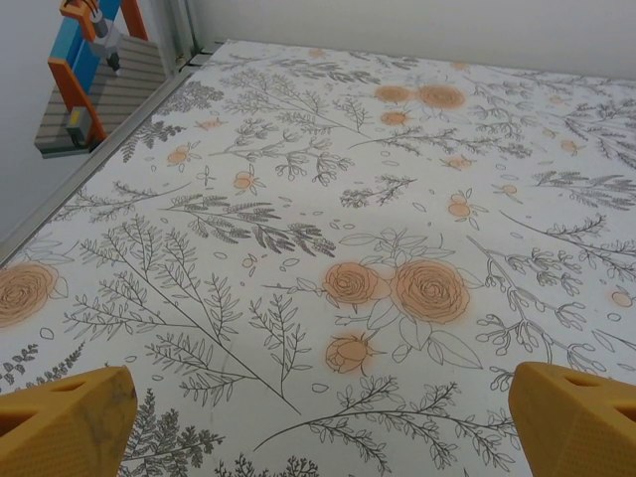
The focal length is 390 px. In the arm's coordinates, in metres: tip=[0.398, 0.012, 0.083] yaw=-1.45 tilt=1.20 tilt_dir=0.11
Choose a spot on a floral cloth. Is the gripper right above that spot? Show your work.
Floral cloth: at (323, 255)
Spot straight below the gripper: (320, 467)
Gap right in the picture ~ 0.003 m
Gap up in the picture ~ 0.104 m
Picture right, in the arm's axes = (cos(yaw), sin(yaw)) = (cos(-1.45), sin(-1.45)) = (0.121, -0.993)
Picture up, in the arm's axes = (-sin(yaw), cos(yaw)) = (0.993, 0.121)
Move = gap right * picture right + gap up * picture up = 0.003 * (0.121, -0.993) + 0.104 * (0.993, 0.121) = (0.104, 0.010) m
Goal = tip + move = (0.398, 0.012) + (0.104, 0.010) = (0.502, 0.022) m
Distance to move = sqrt(0.104**2 + 0.010**2) = 0.104 m
Lined up (within 0.02 m)? 0.104 >= 0.02, so no
